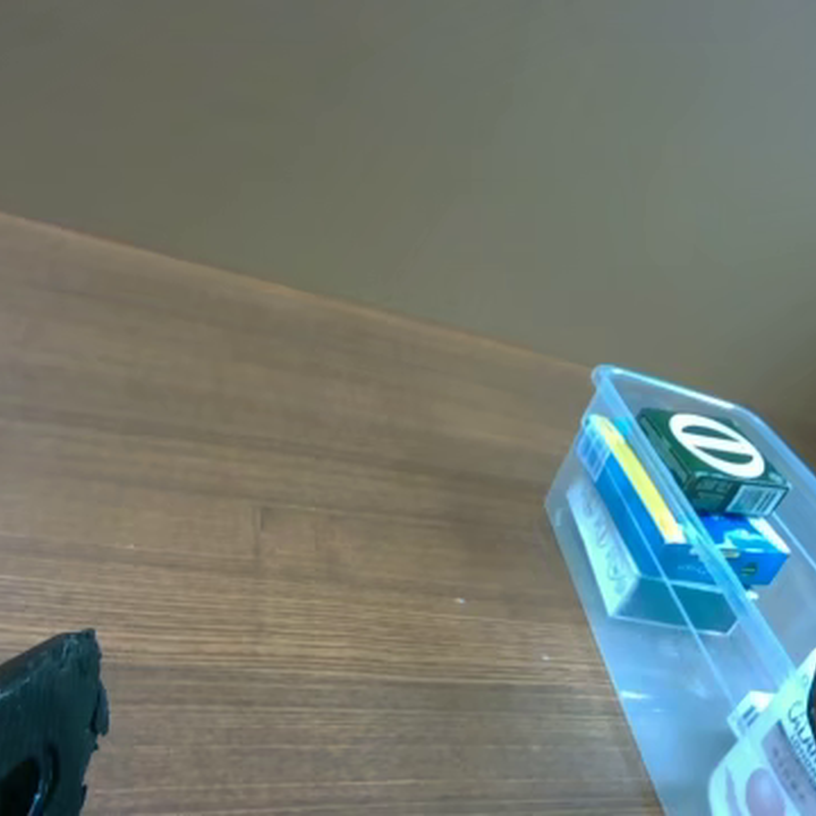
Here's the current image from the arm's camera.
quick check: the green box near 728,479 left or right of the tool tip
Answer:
Right.
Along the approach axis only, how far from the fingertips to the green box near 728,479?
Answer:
257 millimetres.
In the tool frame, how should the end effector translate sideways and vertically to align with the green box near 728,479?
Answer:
Right: 138 millimetres, down: 128 millimetres.
